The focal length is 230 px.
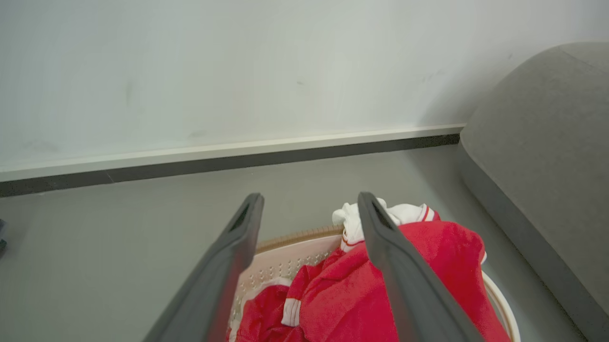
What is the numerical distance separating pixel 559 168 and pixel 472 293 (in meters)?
0.283

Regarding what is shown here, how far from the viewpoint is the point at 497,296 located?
23.1cm

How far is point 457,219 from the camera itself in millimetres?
505

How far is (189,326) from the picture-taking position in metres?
0.053

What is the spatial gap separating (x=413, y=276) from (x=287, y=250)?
0.228 m

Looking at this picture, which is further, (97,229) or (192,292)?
(97,229)

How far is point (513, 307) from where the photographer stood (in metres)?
0.392

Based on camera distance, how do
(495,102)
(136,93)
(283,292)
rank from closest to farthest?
(283,292)
(136,93)
(495,102)

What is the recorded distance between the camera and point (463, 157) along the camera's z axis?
509mm

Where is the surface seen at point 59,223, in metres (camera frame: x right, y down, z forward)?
(-0.448, 0.079, 0.401)

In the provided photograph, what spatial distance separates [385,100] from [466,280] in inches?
15.40

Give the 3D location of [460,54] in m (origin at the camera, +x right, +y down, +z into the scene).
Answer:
(0.317, -0.257, 0.461)

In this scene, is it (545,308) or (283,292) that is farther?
(545,308)

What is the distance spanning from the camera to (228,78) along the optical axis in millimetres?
385

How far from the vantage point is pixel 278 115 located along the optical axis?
464mm

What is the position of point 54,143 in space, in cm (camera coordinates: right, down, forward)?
(-43.9, -6.6, 38.3)

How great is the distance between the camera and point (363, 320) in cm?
22.8

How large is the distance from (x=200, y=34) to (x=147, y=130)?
0.202 meters

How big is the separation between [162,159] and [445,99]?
64.4cm

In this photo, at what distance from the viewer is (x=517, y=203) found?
0.401 metres

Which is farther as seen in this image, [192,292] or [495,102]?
[495,102]

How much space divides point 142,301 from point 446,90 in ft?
2.352

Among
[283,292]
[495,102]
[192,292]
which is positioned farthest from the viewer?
[495,102]
